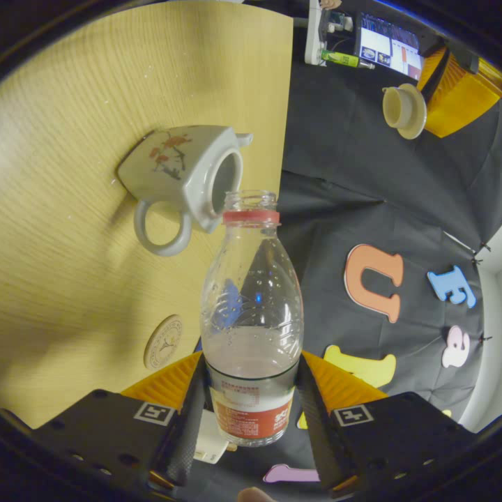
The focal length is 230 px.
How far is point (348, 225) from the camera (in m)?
0.708
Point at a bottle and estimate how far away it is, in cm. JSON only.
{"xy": [252, 305], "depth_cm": 10.5}
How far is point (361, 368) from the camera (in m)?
0.603
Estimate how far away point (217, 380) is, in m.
0.111
